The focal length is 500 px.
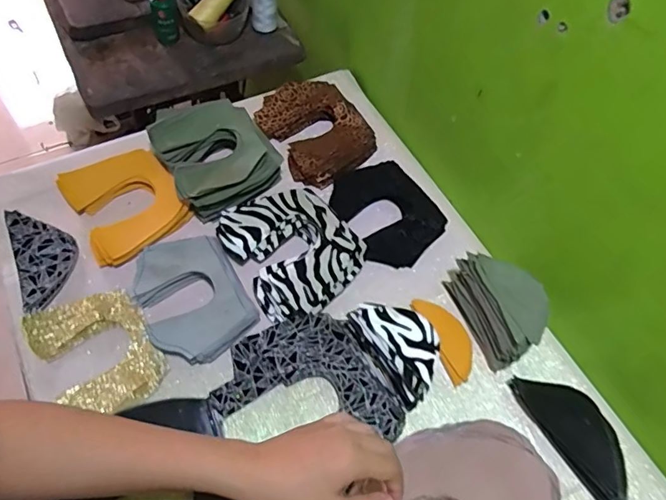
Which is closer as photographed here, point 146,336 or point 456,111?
point 146,336

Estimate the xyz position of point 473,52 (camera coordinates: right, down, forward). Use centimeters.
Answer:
(16.5, -23.5, 61.5)

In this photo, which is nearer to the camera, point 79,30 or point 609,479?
point 609,479

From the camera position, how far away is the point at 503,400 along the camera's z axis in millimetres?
606

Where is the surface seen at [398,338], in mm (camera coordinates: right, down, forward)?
(71, 98, 562)

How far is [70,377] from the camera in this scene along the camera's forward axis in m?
0.557

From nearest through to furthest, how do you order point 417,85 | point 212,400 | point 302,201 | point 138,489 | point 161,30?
point 138,489, point 212,400, point 302,201, point 417,85, point 161,30

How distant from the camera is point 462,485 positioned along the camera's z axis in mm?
515

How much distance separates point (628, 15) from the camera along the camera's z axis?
44.3 cm

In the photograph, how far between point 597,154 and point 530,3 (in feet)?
0.540

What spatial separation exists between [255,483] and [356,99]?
0.624 m

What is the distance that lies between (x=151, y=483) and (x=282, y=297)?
0.912ft

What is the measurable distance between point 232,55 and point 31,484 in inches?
28.85

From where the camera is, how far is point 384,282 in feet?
2.220

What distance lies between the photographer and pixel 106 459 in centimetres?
34.2

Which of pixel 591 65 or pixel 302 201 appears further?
pixel 302 201

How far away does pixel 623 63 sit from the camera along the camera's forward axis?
0.464 m

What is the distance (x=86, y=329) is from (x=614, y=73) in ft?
2.018

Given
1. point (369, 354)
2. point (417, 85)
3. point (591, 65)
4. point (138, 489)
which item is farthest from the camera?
point (417, 85)

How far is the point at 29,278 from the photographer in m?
0.588

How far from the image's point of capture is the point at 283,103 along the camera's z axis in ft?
2.505

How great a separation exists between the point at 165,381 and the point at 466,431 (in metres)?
0.341

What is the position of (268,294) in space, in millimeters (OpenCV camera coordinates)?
(-80, 54, 605)
